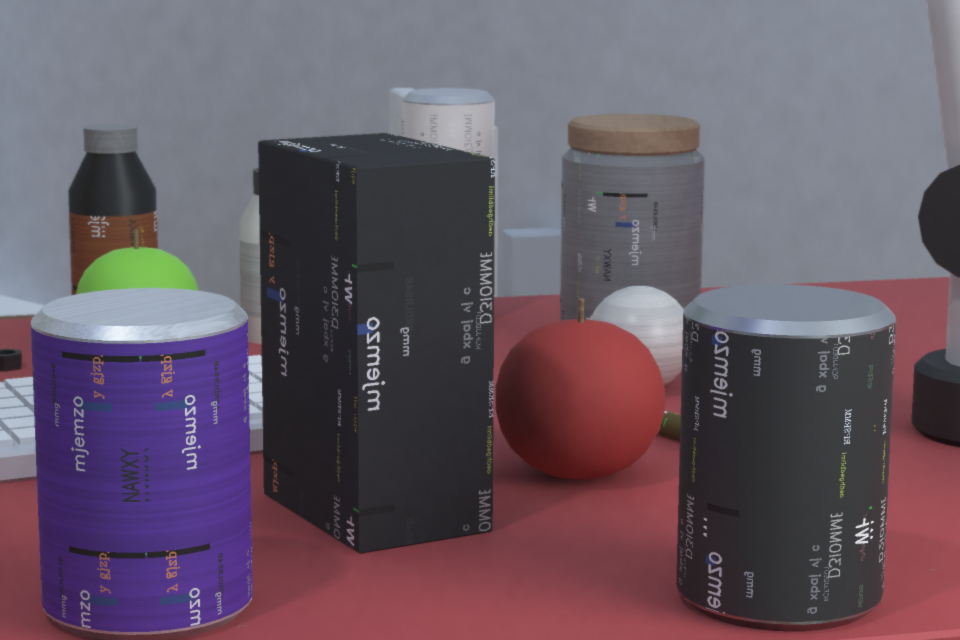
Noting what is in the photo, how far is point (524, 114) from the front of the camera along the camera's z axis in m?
4.174

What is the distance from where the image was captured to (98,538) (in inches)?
27.89

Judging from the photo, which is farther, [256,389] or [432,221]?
[256,389]

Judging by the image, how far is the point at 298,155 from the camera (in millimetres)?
825

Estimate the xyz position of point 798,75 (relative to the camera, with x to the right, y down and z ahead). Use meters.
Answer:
(0.562, -0.431, 3.716)

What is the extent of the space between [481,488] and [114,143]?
1.419 ft

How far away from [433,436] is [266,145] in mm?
138

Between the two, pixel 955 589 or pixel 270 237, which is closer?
pixel 955 589

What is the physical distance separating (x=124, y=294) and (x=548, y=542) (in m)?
0.198

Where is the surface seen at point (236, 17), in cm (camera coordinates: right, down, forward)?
(-54.6, -67.8, 472.5)

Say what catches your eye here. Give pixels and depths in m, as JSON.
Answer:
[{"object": "box", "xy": [378, 336], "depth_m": 0.799}]

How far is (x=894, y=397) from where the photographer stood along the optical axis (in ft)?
3.487

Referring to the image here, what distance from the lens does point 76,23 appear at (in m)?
5.134

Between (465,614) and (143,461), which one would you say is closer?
(143,461)

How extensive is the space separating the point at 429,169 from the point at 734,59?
307.5 centimetres

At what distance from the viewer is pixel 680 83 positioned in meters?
3.898

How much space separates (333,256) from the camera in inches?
31.74

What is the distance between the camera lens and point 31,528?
2.764 ft
